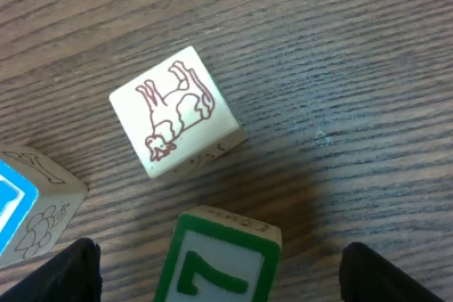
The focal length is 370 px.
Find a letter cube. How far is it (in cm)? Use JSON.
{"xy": [180, 123], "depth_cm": 10.5}
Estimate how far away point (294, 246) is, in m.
0.126
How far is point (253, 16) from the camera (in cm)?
14.0
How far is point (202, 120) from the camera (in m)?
0.105
